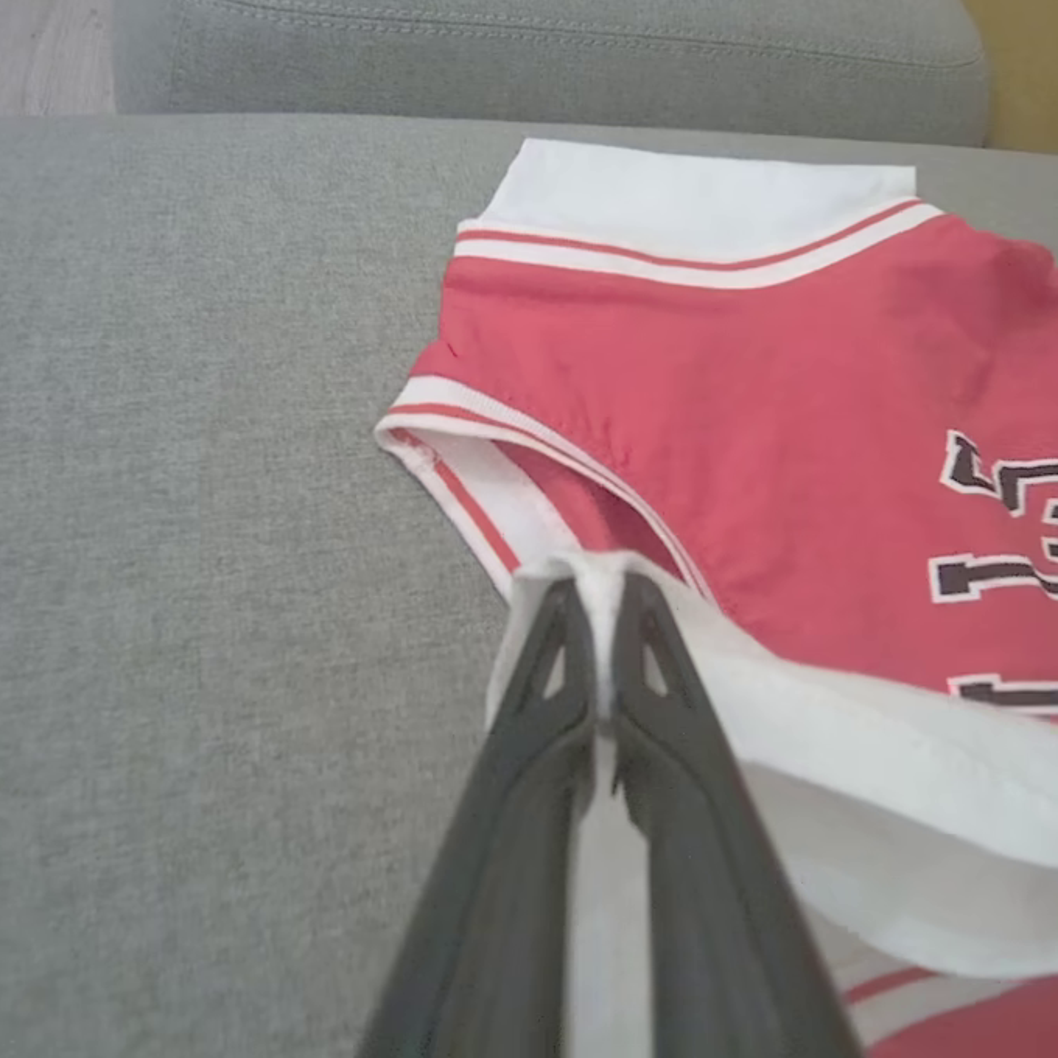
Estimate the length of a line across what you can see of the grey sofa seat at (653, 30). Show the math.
Real span ≈ 54.0 cm
Opposite edges: (115, 9), (978, 43)
Span in the image = √((978 − 115)² + (43 − 9)²) = 864 px
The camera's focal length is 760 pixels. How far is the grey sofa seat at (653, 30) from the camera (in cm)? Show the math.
Depth = focal length × real span ÷ span in the image = 760 × 54.0 ÷ 864 = 47.5 cm
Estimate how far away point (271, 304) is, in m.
0.212
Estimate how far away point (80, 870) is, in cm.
13.5
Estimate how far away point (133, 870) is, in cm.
13.6
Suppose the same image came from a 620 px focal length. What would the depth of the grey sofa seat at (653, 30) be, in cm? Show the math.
Depth = focal length × real span ÷ span in the image = 620 × 54.0 ÷ 864 = 38.8 cm
